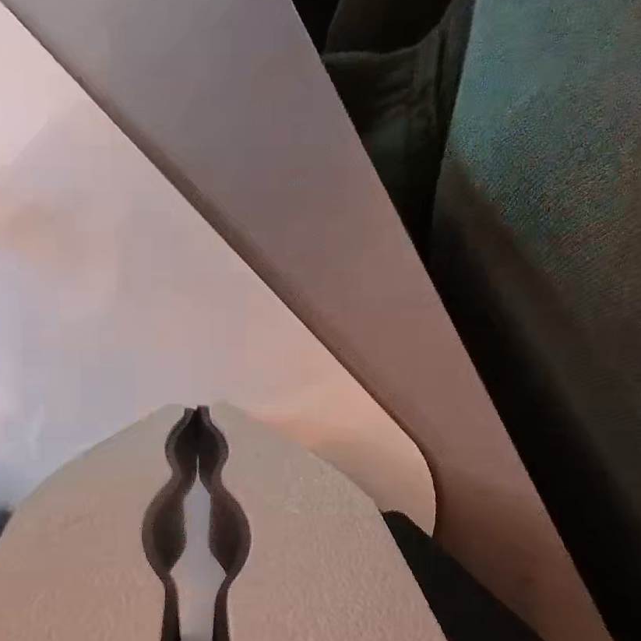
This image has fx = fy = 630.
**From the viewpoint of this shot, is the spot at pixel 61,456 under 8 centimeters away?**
No

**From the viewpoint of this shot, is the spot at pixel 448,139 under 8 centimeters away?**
No

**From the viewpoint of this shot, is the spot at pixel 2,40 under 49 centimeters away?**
Yes

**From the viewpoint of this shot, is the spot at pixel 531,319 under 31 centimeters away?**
Yes

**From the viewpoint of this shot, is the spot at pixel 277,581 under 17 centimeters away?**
Yes

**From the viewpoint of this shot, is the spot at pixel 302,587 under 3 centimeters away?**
No

